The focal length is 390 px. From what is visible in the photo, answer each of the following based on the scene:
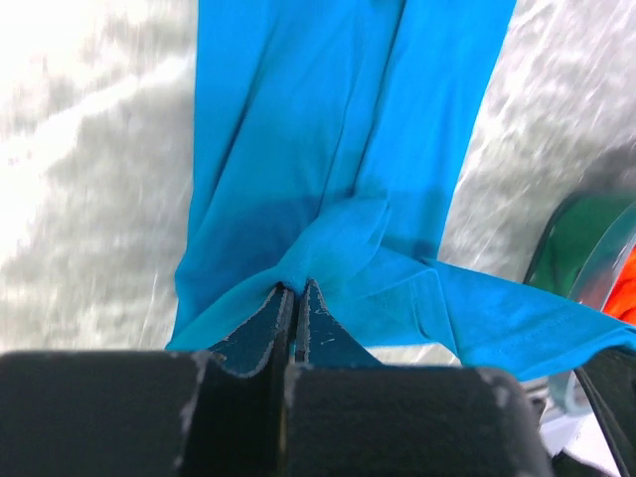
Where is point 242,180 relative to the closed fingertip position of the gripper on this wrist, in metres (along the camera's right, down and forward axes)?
(-0.037, -0.053, 0.076)

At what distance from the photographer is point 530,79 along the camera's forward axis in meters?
0.313

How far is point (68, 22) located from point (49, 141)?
2.09 inches

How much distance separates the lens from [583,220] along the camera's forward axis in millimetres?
364

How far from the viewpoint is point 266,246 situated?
0.806ft

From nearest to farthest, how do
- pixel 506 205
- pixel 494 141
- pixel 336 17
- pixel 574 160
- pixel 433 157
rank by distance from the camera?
pixel 336 17 → pixel 433 157 → pixel 494 141 → pixel 506 205 → pixel 574 160

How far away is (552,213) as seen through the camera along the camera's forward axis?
1.292 feet

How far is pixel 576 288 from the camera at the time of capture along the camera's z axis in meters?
0.340

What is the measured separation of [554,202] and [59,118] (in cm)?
41.6

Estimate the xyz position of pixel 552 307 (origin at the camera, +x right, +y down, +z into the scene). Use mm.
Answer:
(126, 36, 206)

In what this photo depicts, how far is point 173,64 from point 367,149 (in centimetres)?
12.6

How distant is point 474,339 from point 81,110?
0.733 feet

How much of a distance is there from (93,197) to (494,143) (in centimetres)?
29.3

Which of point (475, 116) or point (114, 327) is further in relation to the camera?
point (475, 116)

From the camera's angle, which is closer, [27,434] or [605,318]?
[27,434]

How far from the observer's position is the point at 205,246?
226 mm

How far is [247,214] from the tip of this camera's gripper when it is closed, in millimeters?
98

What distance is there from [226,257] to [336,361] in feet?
0.687

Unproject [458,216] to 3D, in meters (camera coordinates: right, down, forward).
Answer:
(0.120, -0.021, 0.329)

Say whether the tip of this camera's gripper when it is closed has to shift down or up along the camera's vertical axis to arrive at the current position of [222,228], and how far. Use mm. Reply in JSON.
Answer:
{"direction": "up", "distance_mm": 25}

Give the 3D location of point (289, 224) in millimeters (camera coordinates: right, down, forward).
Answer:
(-17, -11, 247)

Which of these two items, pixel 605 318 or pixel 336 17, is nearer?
pixel 605 318

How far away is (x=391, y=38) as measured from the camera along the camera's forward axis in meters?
0.241

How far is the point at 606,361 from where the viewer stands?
19.0 centimetres

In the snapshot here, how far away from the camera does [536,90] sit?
32.1 cm

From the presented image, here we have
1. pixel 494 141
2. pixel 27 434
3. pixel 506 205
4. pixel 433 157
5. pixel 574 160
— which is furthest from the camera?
pixel 574 160

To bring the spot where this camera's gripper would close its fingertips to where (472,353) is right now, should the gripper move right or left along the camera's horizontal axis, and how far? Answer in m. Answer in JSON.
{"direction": "right", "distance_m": 0.085}
